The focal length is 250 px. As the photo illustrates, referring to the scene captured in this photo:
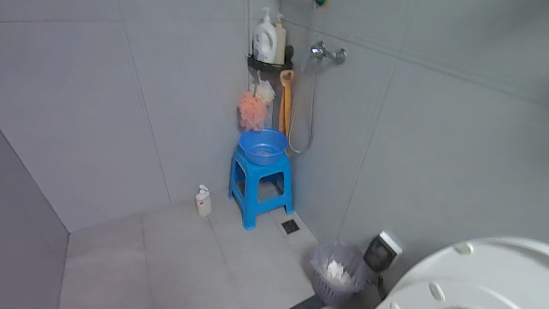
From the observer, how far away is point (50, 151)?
1445 mm

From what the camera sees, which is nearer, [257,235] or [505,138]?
[505,138]

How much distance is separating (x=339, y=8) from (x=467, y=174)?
0.78m

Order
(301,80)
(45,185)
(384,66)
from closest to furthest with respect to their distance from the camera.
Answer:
1. (384,66)
2. (301,80)
3. (45,185)

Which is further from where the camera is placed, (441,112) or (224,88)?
(224,88)

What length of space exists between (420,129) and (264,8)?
100.1 cm

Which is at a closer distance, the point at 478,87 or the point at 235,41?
the point at 478,87

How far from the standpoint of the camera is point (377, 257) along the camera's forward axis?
1107mm

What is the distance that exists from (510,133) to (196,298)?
150.5 centimetres

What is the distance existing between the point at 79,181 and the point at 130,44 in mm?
971

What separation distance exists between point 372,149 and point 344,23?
53.5 centimetres

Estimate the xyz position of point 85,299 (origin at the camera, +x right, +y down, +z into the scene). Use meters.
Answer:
(-0.929, 0.711, 1.215)

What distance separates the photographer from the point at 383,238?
1.10 meters

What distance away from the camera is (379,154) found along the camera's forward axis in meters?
1.03

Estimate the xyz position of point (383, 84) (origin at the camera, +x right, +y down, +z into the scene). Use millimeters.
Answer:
(401, -256, 913)

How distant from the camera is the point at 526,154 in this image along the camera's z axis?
24.08 inches

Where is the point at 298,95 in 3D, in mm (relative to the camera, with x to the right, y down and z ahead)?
(134, -328, 1379)

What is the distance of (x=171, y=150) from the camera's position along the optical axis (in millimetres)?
1768

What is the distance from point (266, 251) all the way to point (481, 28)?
1463 millimetres

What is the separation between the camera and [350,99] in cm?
107.1

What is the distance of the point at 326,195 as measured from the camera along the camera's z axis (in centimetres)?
148.3

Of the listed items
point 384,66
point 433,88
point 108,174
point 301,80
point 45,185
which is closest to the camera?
point 433,88

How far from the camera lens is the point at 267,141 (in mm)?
1635
